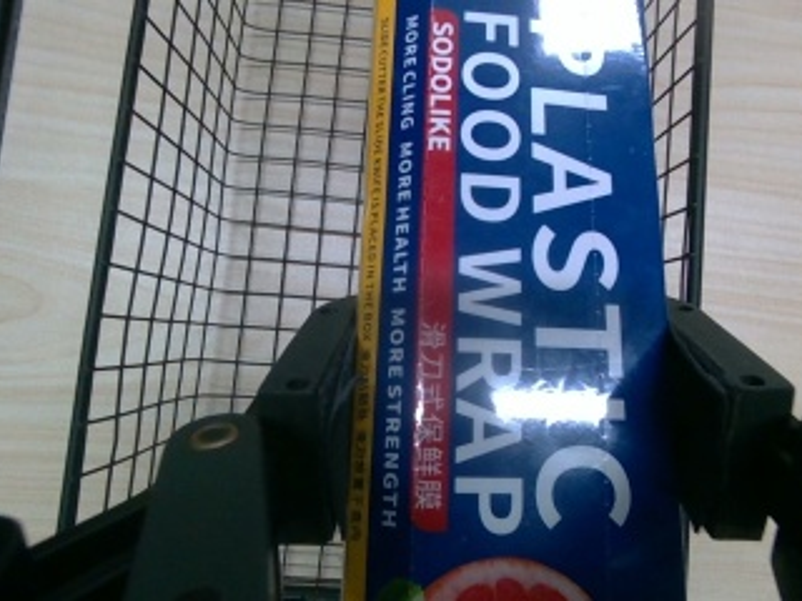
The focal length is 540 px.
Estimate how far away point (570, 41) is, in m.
0.098
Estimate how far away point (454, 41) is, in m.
0.095
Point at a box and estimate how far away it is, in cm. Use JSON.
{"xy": [512, 504], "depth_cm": 7.7}
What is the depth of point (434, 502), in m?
0.076
